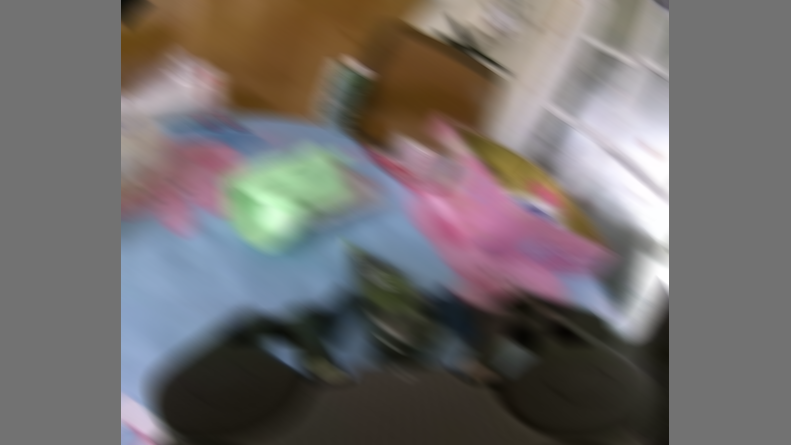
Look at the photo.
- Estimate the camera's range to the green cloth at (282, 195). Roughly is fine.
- roughly 18 cm
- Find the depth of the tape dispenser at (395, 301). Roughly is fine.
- roughly 15 cm
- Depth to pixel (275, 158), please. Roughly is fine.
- roughly 26 cm
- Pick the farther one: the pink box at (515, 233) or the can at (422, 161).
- the can
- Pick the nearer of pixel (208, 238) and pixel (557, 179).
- pixel (208, 238)
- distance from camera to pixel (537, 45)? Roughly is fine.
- roughly 49 cm
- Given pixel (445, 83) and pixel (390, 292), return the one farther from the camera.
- pixel (445, 83)
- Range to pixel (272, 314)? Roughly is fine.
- roughly 14 cm
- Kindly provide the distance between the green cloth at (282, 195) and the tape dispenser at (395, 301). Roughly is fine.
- roughly 11 cm
